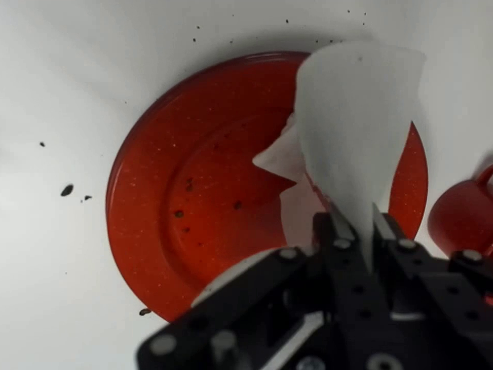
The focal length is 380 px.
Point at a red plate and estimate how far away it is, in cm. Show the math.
Location: (195, 204)
Endpoints: (111, 173), (280, 191)
Size in pixels = √((280 − 111)² + (191 − 173)²) = 170 px
Actual size ≈ 12.8 cm
Depth = focal length × actual size ÷ size in pixels = 380 × 12.8 ÷ 170 = 28.6 cm
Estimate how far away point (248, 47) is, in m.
0.267
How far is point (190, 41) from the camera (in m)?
0.257
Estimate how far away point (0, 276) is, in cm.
30.3
